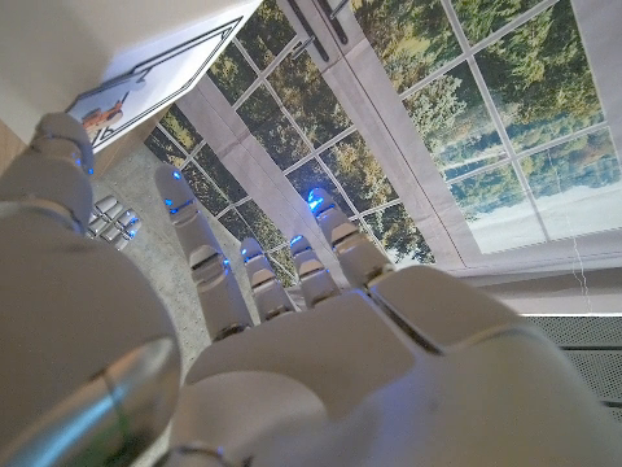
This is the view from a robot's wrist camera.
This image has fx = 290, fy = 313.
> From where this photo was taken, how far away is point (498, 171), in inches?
That's 24.1 in.
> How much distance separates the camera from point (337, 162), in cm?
71.4 cm from the camera.
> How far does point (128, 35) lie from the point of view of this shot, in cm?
The camera is 11.8 cm from point (128, 35).
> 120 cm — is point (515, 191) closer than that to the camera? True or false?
True
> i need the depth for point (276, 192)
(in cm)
Approximately 83.9 cm.
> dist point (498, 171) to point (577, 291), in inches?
They're about 12.0 in apart.
